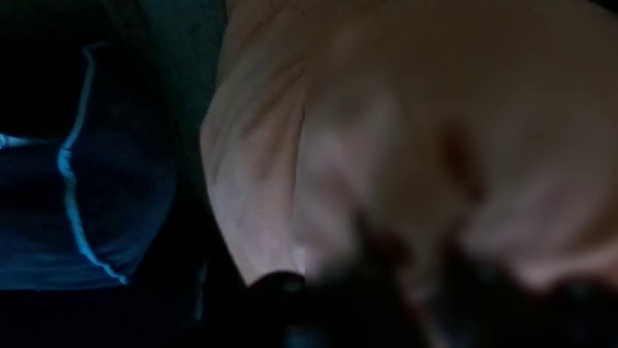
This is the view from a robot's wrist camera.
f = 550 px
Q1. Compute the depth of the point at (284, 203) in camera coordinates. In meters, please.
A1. It's roughly 0.22 meters from the lens.

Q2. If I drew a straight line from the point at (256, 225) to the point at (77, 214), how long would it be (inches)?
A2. About 5 inches.

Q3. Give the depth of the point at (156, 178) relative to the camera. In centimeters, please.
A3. Depth: 34 centimeters.

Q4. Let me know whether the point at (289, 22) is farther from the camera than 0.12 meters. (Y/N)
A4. Y.

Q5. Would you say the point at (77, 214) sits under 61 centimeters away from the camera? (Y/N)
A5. Y.

